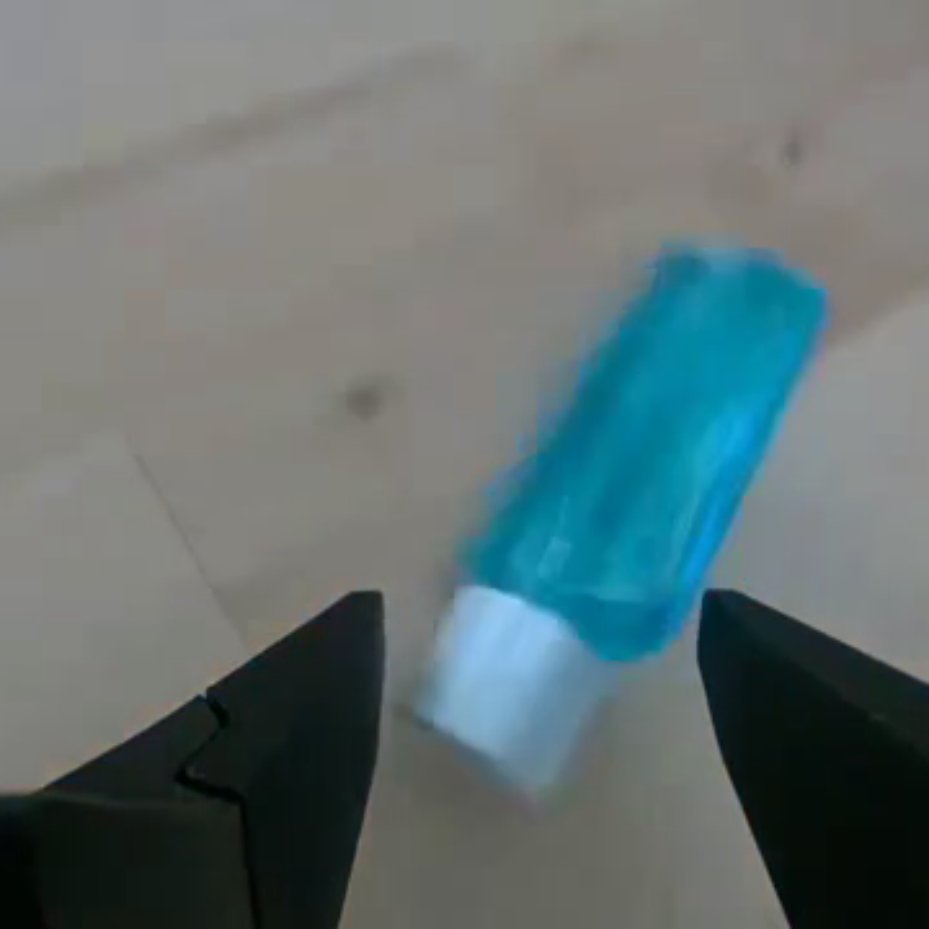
(1) Check whether the white cap at pixel (494, 692) measures more than 0.01 metres from side to side. Return a boolean.
Solution: True
(2) At what distance from the camera does the white cap at pixel (494, 692) appear? [m]
Solution: 0.11 metres
(3) How far does the camera sit from the teal toothpaste tube at pixel (646, 452)? [m]
Solution: 0.12 metres
